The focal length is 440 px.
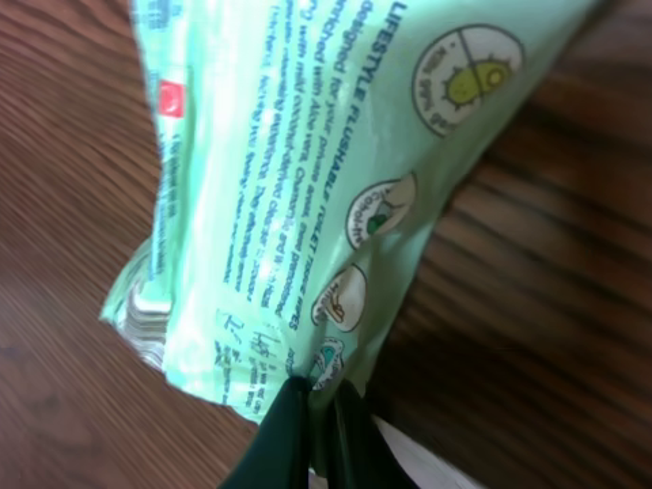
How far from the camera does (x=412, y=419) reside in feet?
0.32

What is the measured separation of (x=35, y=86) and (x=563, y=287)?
0.19 m

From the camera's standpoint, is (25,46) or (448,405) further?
(25,46)

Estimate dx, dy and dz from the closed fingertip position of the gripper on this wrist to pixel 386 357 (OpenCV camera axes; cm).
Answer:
(1.5, -0.9, 0.5)

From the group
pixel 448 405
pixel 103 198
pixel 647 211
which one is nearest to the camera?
pixel 647 211

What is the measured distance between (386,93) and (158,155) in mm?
85

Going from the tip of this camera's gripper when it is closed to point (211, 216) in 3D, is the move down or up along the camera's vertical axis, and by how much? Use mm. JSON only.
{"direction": "up", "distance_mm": 40}

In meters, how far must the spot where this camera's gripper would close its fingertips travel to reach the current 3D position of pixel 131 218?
0.09

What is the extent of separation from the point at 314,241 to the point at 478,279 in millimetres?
34

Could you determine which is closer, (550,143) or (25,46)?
(550,143)

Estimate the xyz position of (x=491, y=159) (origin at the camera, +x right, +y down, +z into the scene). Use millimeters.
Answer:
(31, -16, 84)

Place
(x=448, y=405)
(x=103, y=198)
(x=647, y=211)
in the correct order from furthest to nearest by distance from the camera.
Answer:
(x=103, y=198), (x=448, y=405), (x=647, y=211)

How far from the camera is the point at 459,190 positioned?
87mm

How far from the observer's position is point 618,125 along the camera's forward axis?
0.07 metres

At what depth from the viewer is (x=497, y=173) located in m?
0.08

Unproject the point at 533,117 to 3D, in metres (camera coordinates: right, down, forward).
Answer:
(0.037, -0.023, 0.079)

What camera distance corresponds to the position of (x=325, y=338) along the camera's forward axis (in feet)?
0.28

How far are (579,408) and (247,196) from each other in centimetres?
7.3

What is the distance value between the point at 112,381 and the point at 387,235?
0.13 meters

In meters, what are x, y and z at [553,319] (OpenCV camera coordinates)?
(0.042, 0.014, 0.081)

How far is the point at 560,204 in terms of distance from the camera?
7.8 centimetres

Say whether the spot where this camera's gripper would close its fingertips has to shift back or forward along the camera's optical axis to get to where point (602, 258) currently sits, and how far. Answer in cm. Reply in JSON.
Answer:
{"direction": "back", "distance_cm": 1.9}

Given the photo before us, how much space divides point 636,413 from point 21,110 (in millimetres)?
217

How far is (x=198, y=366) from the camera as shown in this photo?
98 mm

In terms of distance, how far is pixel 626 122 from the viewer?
72 millimetres

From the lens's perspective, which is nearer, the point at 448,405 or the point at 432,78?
the point at 432,78

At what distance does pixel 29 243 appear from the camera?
180mm
